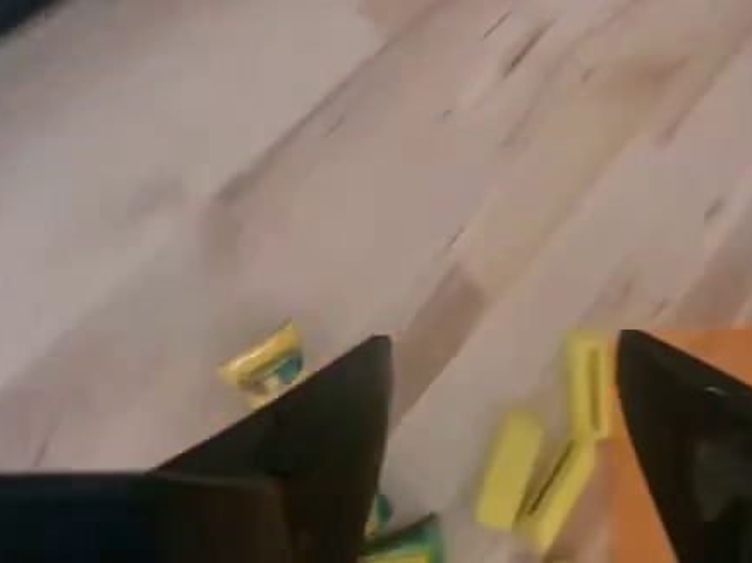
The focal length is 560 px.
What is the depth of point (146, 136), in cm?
23.1
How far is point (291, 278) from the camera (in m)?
0.249
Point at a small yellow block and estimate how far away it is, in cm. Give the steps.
Pixel: (509, 476)
Edges: (491, 527), (527, 414)
Apparent size = sqrt((527 - 491)^2 + (527 - 414)^2) = 119 px
Real size: about 5.6 cm
Depth = focal length * real size / apparent size = 560 * 5.6 / 119 = 26.4 cm
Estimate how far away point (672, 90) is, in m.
0.344
